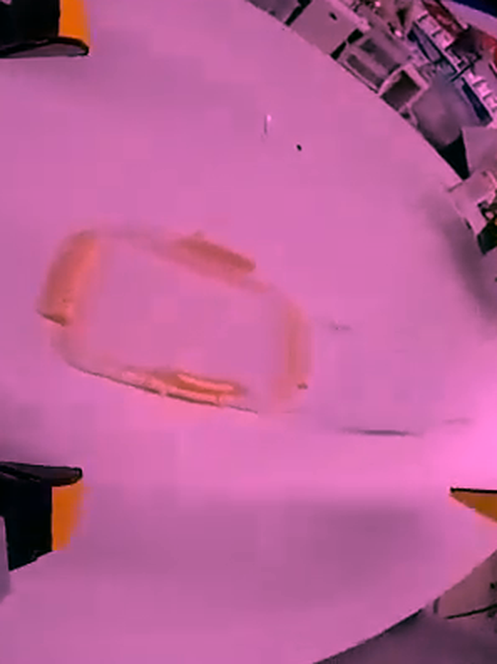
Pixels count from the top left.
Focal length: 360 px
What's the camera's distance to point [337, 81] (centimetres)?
67.0 centimeters
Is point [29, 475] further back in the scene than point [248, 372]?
No
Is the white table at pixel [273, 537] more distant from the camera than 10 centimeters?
Yes
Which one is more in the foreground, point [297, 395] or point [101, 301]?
Point [101, 301]
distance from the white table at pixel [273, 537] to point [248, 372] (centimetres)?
13.1 centimeters
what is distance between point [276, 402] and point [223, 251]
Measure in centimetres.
13.1 centimeters
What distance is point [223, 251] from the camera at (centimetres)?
29.1 centimeters
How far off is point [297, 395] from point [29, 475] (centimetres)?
23.1 centimeters
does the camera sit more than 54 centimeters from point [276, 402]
No
